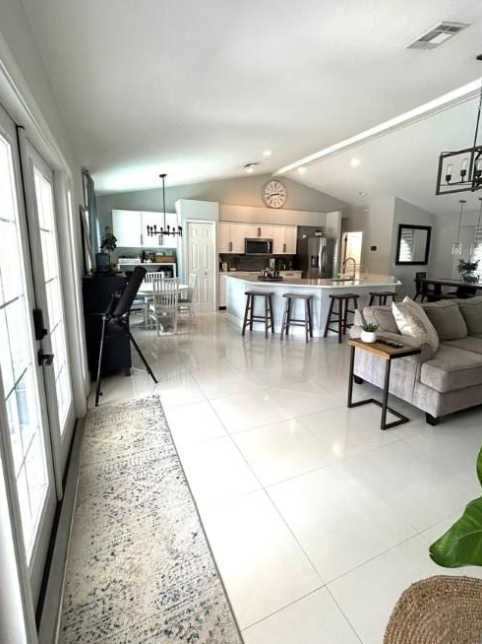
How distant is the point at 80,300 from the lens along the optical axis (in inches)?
115

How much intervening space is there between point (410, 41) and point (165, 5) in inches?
70.9

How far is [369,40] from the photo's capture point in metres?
2.04

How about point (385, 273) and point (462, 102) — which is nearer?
point (462, 102)

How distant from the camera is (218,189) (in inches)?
287

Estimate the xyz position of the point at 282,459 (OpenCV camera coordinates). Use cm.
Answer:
(30, 95, 228)

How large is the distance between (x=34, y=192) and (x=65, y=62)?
2.55 feet

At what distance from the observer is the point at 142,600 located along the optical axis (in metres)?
1.44

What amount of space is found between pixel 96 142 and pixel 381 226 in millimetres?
6671

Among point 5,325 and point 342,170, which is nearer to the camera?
point 5,325

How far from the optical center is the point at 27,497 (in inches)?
59.8

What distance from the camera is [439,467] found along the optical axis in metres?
2.17

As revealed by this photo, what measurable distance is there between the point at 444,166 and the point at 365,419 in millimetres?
3531

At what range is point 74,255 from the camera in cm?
264

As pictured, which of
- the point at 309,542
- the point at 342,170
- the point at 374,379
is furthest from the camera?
the point at 342,170

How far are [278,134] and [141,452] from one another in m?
4.06

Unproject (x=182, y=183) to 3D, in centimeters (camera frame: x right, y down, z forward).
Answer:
(-129, -308, 687)

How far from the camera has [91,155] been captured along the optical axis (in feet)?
11.8

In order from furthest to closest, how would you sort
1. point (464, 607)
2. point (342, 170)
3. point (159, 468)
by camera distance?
point (342, 170), point (159, 468), point (464, 607)

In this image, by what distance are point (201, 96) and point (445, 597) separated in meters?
3.22

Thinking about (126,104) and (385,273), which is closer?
(126,104)

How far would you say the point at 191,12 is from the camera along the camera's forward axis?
150cm

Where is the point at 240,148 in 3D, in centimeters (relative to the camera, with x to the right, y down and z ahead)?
(0, -258, 452)
